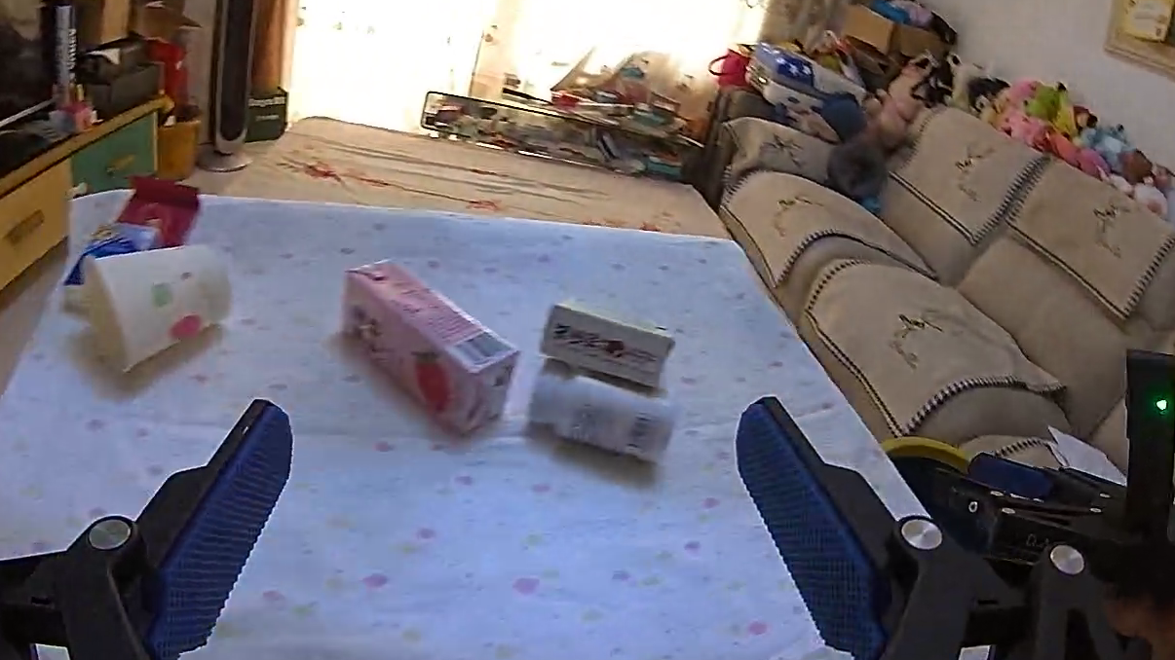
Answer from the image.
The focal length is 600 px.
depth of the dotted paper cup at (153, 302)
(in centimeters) 30cm
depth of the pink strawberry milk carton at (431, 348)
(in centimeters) 33cm
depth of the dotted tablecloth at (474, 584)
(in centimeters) 25cm
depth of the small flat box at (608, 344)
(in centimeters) 33cm
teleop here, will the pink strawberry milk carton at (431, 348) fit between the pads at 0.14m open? Yes
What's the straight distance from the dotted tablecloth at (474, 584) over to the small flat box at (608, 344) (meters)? 0.15m
